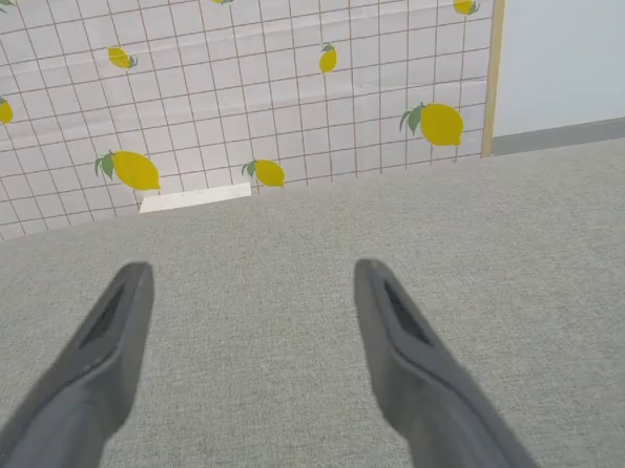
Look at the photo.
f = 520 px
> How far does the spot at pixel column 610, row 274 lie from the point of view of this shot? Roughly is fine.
335 millimetres
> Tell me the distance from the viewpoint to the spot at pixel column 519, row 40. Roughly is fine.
1143 millimetres
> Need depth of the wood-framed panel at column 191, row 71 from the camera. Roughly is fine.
889 millimetres
